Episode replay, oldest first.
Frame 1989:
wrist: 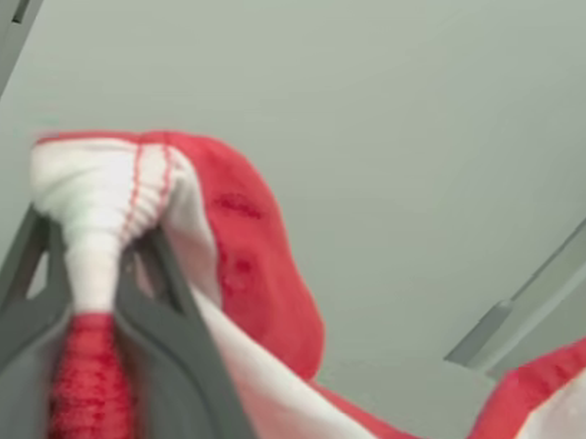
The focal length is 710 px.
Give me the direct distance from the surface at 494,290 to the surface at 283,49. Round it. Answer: approximately 71 cm
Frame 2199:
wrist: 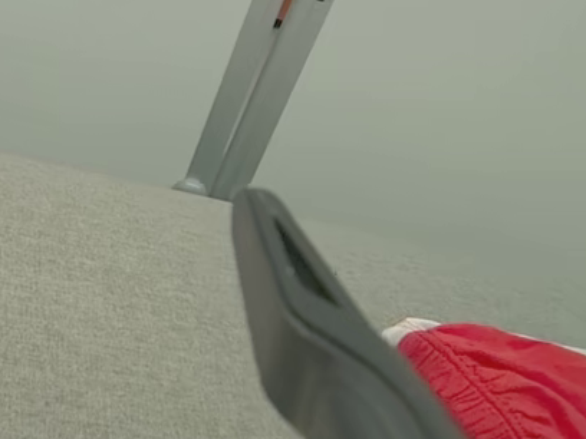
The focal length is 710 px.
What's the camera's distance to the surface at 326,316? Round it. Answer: approximately 9 cm
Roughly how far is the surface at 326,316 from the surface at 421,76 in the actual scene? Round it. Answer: approximately 76 cm
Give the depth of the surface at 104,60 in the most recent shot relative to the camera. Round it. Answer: approximately 70 cm
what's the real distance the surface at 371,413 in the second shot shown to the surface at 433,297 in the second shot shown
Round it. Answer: approximately 40 cm
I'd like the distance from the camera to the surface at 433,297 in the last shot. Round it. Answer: approximately 48 cm
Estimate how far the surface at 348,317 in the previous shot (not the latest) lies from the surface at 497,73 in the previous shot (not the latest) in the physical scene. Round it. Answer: approximately 38 cm
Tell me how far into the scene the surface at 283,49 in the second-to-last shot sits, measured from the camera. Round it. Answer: approximately 66 cm
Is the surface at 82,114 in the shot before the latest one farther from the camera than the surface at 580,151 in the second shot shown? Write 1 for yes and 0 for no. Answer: 0
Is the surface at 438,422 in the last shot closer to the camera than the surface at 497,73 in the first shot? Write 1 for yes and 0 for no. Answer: 1
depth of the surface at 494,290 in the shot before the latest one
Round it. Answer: approximately 125 cm
